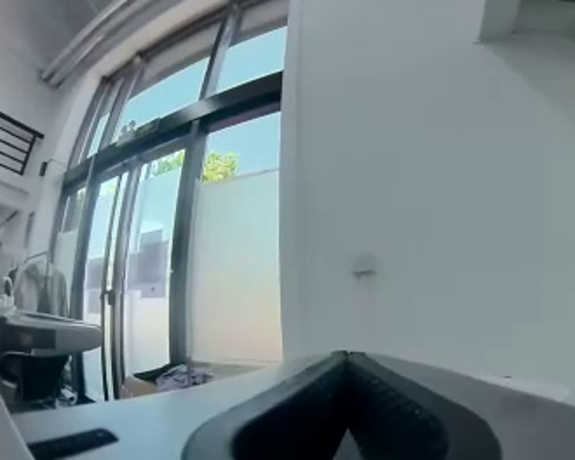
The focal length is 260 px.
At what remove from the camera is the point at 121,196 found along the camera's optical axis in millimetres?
2580

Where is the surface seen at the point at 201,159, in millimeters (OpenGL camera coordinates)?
(-721, 573, -2163)

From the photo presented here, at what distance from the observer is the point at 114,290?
232.3 centimetres

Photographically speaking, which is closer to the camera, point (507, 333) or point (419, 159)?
point (507, 333)

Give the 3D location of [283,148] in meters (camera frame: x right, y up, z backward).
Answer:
(-0.031, 0.426, -1.373)

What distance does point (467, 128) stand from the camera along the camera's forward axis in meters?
0.972

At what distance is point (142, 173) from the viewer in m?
2.516

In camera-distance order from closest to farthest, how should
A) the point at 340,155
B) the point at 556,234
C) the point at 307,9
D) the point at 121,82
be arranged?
the point at 556,234 → the point at 340,155 → the point at 307,9 → the point at 121,82

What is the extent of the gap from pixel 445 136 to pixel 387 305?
2.633ft

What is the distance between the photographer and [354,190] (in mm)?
1145

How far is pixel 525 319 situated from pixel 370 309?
630mm

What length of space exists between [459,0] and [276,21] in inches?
75.14

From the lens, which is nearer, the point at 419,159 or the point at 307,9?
the point at 419,159

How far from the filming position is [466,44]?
1.055 m

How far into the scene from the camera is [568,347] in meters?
0.601

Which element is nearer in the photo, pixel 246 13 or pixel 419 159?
pixel 419 159

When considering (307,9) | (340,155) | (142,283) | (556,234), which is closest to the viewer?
(556,234)

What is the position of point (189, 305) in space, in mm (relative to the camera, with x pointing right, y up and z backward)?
(-721, -538, -1882)

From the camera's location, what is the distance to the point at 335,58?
1389 millimetres

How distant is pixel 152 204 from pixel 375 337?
215.5cm

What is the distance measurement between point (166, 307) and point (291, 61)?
1970 mm

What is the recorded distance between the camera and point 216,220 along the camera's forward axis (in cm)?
193.2

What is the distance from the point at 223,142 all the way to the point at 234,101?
0.331 m
